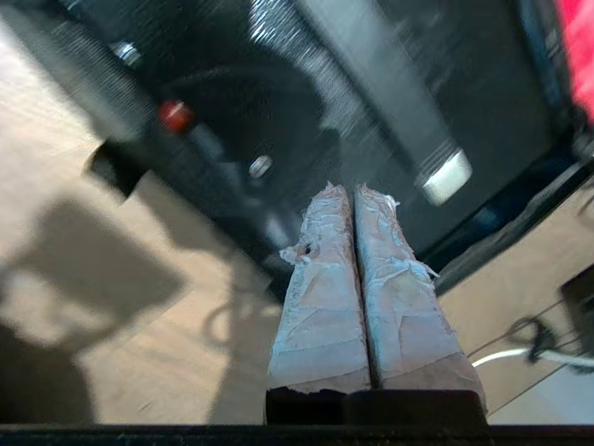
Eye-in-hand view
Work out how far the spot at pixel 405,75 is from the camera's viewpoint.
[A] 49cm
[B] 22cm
B
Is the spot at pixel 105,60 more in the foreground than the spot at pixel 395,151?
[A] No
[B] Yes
B
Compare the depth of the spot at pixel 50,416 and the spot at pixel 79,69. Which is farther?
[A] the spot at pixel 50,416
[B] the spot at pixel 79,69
A
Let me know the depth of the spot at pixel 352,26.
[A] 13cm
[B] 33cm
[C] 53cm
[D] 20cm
D
